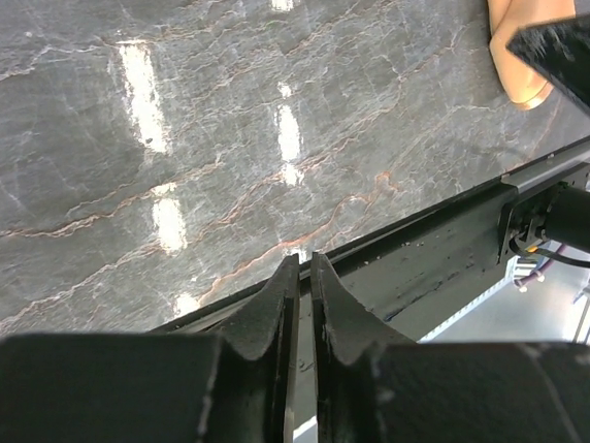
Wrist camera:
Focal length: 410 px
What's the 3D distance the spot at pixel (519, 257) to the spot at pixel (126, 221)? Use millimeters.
434 mm or so.

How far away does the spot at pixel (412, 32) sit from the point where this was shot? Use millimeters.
235 mm from the camera.

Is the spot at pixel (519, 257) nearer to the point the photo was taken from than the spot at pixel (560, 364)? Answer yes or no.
No

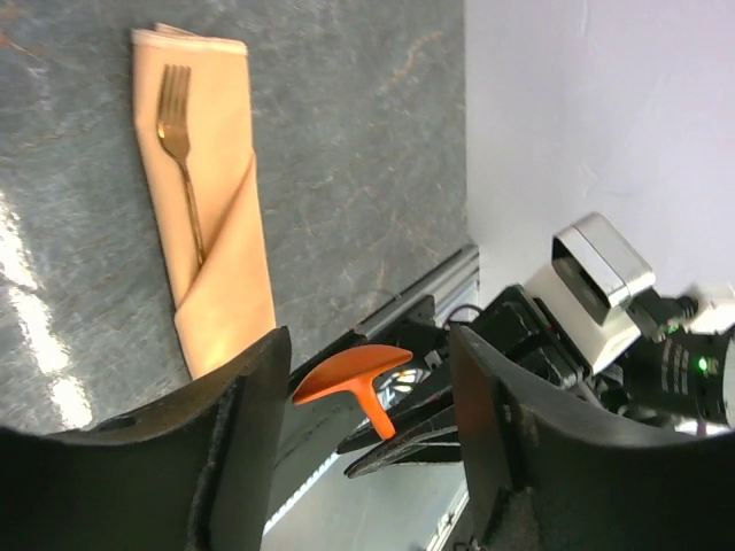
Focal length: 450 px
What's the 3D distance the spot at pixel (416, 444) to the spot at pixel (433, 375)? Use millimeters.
38 mm or so.

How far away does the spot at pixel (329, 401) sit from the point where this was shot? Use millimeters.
518 mm from the camera.

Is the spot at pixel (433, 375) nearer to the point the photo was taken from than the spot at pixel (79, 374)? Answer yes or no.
Yes

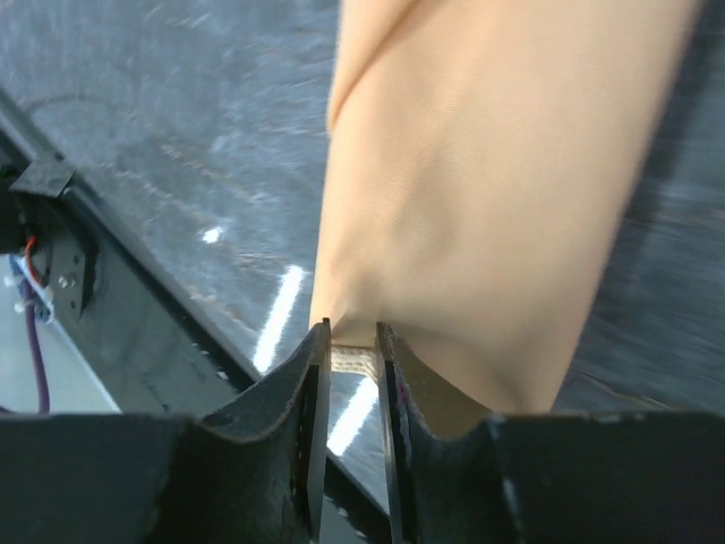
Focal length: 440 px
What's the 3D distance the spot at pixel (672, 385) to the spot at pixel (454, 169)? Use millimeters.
79 mm or so.

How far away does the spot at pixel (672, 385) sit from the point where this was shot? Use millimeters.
110 mm from the camera.

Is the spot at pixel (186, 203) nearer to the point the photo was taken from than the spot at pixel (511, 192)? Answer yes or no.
No

